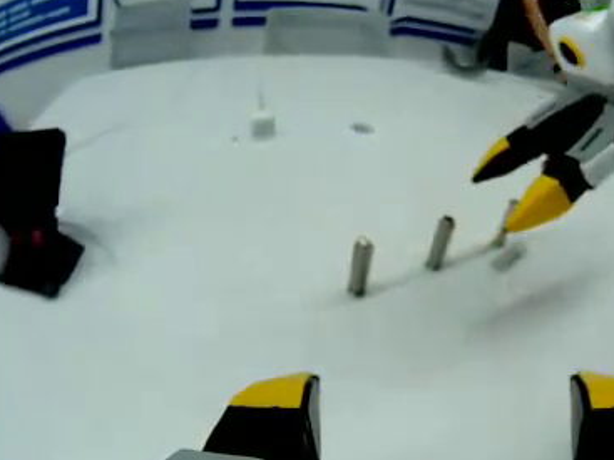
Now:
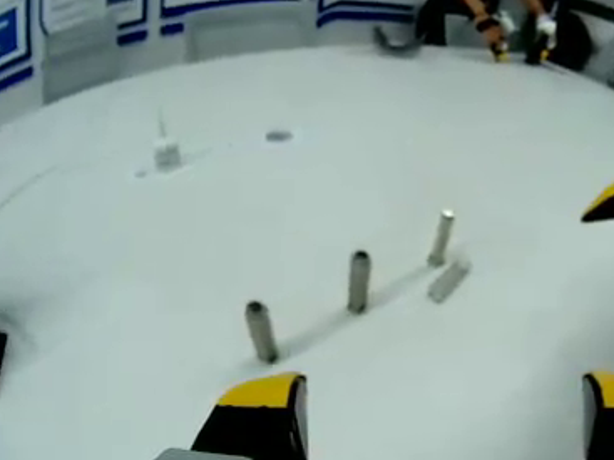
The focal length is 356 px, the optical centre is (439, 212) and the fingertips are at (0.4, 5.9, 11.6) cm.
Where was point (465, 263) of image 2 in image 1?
[522, 248]
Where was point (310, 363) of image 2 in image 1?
[383, 310]
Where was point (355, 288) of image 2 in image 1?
[435, 248]
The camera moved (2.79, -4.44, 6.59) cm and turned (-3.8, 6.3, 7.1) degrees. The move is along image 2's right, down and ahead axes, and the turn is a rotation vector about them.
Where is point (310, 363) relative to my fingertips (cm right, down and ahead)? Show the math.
Match in image 1: (383, 310)
Lens distortion: too large to triangulate
Depth ~ 22.2 cm
Right of the camera ~ -9.0 cm
Down from the camera ~ 10.6 cm
From the fingertips = (right, down, depth) - fingertips = (-9.0, 10.6, 22.2) - (0.4, 5.9, 11.6) = (-9.4, 4.7, 10.6) cm
Between the fingers? no
